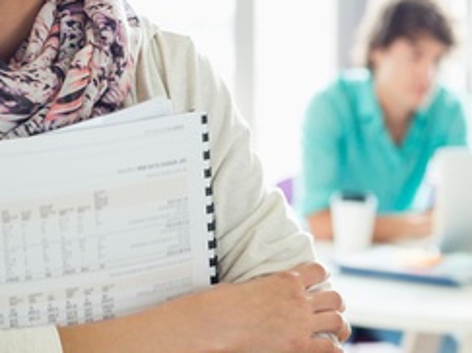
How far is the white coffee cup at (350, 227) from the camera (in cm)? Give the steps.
Edges: (353, 196), (353, 252)
Actual size ≈ 12.7 cm
Size in the image = 252 − 196 = 56 px
Focal length ≈ 1480 px
Depth = focal length × actual size ÷ size in the image = 1480 × 12.7 ÷ 56 = 335.6 cm
